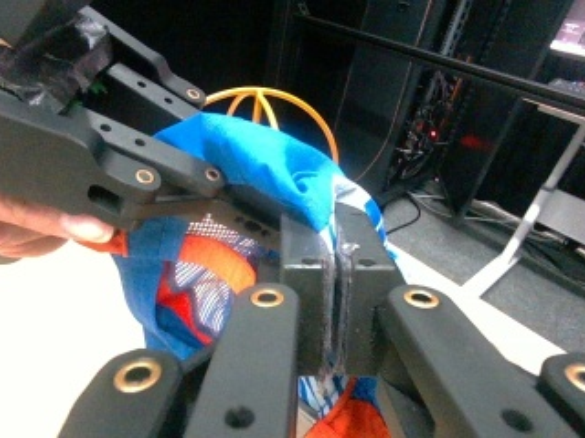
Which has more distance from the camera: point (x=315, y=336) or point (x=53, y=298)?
That would be point (x=53, y=298).
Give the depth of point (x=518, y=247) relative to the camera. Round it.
I'd estimate 5 ft.
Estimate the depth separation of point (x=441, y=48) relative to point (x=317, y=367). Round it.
6 ft more distance.
